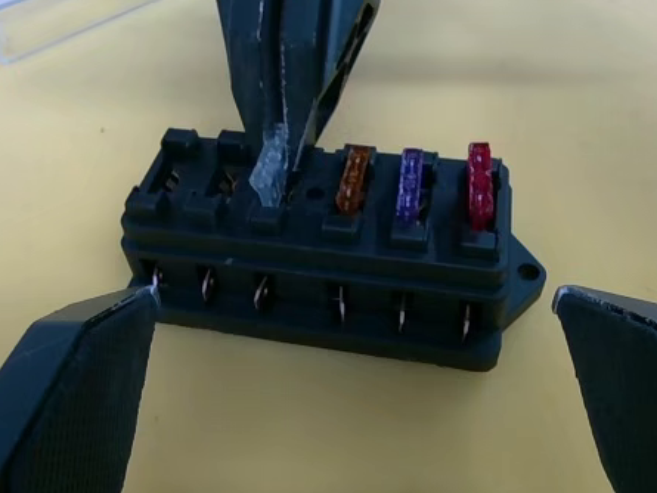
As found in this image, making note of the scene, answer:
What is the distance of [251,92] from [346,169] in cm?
2.8

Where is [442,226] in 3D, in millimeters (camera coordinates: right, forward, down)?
(25, 132, -4)

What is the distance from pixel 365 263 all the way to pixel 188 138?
2.22 inches

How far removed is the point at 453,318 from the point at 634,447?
0.057 m

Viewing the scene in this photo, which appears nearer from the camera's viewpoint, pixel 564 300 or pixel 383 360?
pixel 564 300

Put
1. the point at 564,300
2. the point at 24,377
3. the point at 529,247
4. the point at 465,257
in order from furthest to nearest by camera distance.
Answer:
the point at 529,247, the point at 465,257, the point at 564,300, the point at 24,377

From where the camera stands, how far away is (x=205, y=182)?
0.465 ft

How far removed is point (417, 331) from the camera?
137 mm

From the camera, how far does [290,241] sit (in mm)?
131

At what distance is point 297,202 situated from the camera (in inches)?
5.39

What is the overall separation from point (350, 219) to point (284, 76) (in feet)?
0.112

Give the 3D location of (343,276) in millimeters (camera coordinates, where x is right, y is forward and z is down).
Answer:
(3, 131, 7)

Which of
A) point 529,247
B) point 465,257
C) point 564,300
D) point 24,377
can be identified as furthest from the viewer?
point 529,247

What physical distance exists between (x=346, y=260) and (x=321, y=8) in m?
0.053

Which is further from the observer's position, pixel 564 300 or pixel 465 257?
pixel 465 257

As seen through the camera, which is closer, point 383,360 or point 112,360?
point 112,360

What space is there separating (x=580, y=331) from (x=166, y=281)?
3.81 inches

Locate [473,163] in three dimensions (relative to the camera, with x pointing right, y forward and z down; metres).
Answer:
(0.032, 0.130, -0.018)

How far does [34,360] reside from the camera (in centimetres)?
6.8

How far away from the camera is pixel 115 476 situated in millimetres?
80

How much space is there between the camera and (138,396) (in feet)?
0.297

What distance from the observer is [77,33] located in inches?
9.74

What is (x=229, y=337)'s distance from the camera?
14.9cm
